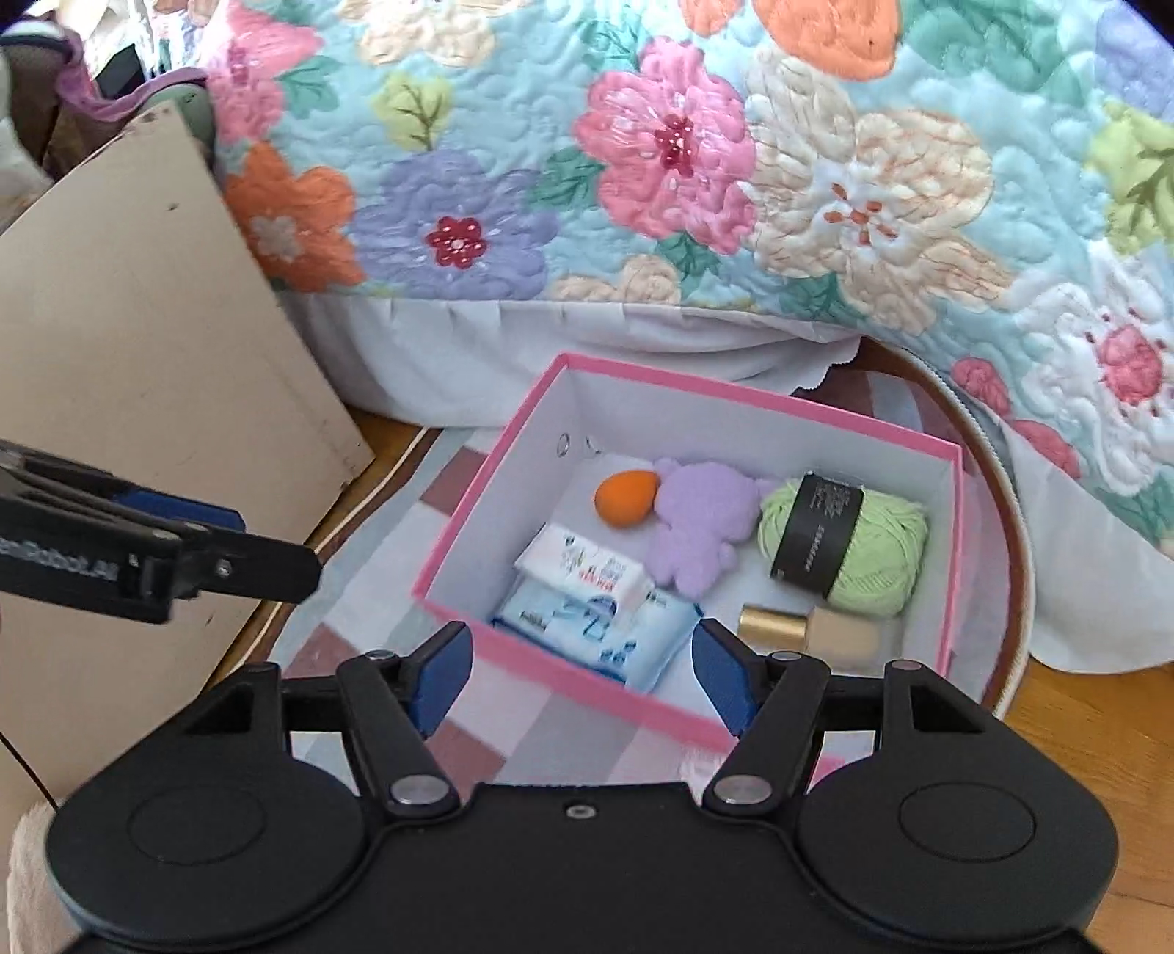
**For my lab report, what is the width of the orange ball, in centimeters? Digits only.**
4.4

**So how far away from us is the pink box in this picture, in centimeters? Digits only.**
42.1

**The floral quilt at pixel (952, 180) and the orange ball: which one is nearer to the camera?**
floral quilt

